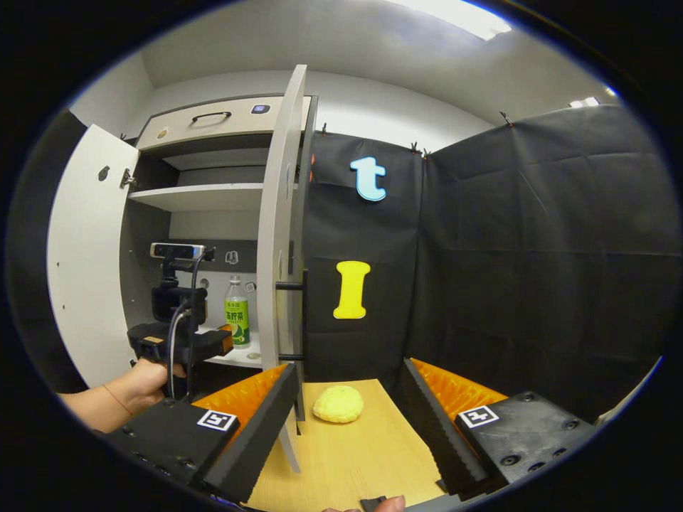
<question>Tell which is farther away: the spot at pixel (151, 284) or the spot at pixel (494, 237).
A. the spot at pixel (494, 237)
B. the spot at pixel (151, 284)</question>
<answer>A. the spot at pixel (494, 237)</answer>
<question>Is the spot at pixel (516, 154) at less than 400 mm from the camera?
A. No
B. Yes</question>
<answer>A. No</answer>
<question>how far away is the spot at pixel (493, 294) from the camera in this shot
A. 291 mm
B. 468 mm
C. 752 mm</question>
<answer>C. 752 mm</answer>
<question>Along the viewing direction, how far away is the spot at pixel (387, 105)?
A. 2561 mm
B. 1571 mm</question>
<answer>B. 1571 mm</answer>
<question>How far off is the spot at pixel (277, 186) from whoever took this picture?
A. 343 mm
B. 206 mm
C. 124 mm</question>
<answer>B. 206 mm</answer>
